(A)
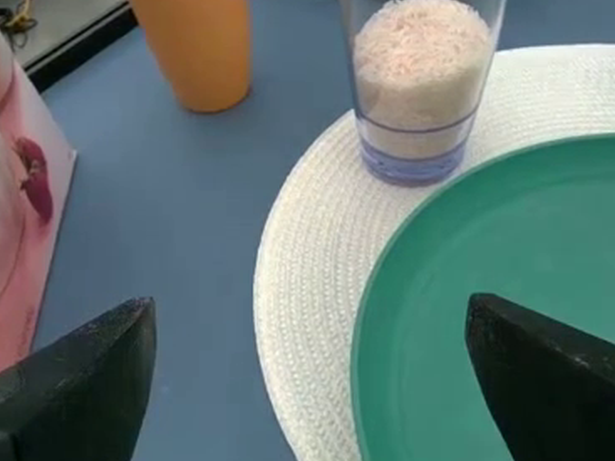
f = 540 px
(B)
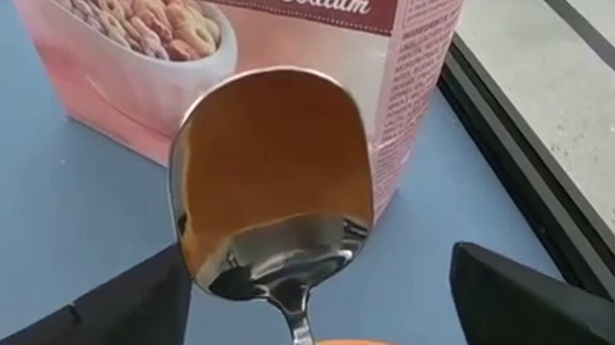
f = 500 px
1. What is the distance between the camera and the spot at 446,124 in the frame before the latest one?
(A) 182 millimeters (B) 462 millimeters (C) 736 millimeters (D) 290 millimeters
D
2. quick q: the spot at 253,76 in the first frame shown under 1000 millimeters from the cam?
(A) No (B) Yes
B
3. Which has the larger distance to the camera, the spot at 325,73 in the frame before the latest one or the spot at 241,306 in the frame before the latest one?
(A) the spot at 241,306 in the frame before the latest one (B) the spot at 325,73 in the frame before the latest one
B
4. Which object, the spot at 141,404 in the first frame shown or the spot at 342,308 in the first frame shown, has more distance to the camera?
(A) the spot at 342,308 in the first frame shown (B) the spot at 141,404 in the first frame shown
A
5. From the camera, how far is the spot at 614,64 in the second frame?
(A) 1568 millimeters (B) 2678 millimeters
A
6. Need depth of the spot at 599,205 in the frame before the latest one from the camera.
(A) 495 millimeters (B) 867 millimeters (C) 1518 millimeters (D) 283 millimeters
D
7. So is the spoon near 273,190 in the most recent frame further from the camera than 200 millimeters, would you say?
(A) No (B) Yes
A
